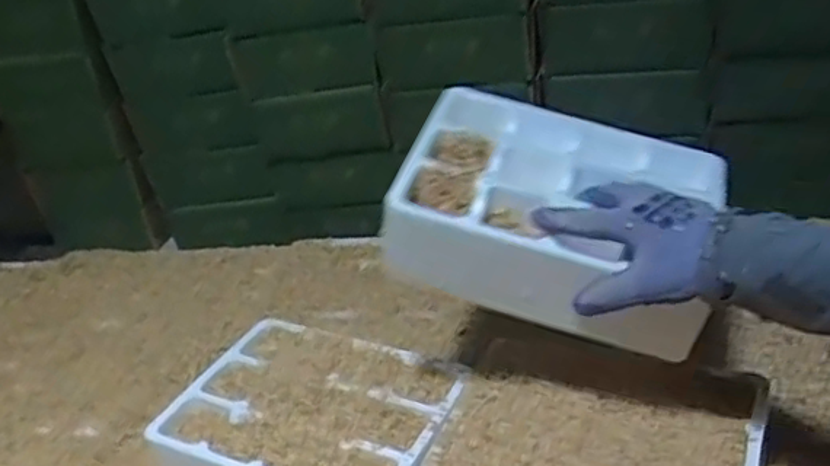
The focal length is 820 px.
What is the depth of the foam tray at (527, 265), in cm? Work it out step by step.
Edges: (381, 219), (711, 310)
Physical span ≈ 27.5 cm
Span in the image = √((711 − 381)² + (310 − 219)²) = 342 px
Depth = focal length × physical span ÷ span in the image = 820 × 27.5 ÷ 342 = 65.9 cm
